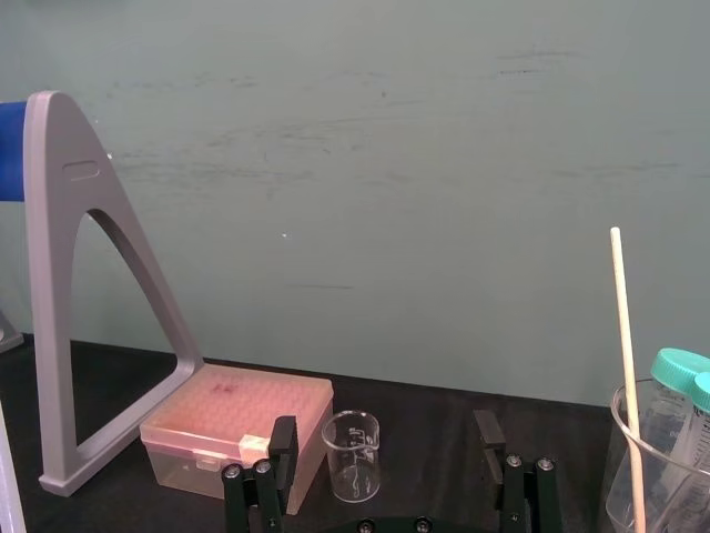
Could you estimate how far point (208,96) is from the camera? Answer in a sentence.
It's 67 centimetres away.
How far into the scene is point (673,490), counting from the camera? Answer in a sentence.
The depth is 22 centimetres.
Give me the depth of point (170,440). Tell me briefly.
Somewhere near 30 centimetres.
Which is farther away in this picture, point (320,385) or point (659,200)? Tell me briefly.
Point (659,200), I'd say.
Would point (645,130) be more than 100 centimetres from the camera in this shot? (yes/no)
No.
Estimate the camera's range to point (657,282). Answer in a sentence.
Point (657,282) sits about 58 centimetres away.
